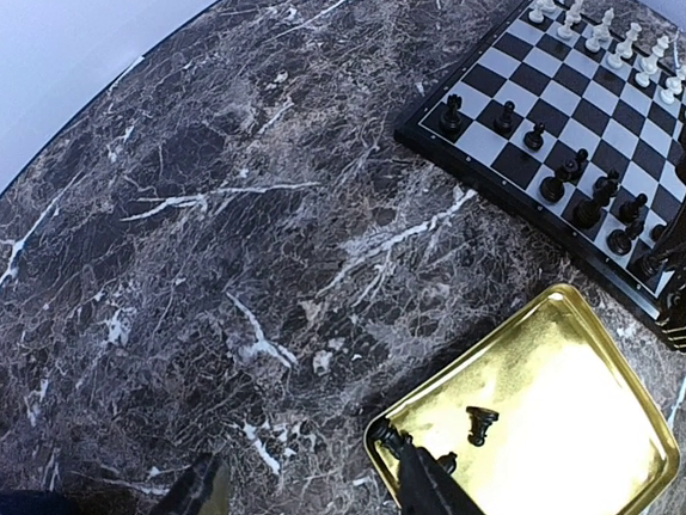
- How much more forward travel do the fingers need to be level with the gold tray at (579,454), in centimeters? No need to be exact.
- Close to 7 cm.
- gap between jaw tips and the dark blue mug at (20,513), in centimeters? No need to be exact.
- approx 24 cm
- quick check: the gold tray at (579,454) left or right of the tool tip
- I'd say right.
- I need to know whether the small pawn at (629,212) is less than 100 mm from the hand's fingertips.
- nope
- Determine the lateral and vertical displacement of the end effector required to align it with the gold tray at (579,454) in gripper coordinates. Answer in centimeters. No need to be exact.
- The in-plane displacement from the gripper axis to the gold tray at (579,454) amounts to 18 cm right and 12 cm down.
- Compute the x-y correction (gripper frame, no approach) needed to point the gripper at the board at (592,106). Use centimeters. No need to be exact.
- The sideways and vertical offset from the gripper's axis to the board at (592,106) is 25 cm right and 9 cm up.
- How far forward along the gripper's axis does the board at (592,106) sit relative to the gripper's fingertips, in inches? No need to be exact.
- Looks like 10 in.
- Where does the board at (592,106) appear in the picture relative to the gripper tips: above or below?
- The board at (592,106) appears above the gripper tips in the picture.
